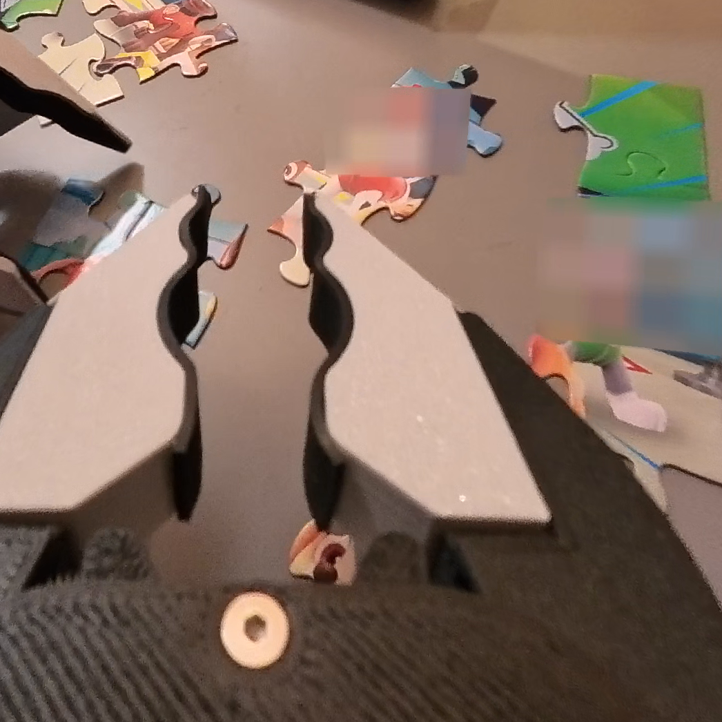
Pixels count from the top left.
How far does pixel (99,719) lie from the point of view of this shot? 4.8 centimetres
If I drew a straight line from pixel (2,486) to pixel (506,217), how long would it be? 20.6 centimetres
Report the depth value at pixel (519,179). 23.5 centimetres
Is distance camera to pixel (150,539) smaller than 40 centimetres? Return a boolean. True
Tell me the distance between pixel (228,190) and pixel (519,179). 12.2 centimetres
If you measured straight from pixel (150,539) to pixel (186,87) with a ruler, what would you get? 20.4 centimetres
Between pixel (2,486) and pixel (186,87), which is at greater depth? Pixel (186,87)
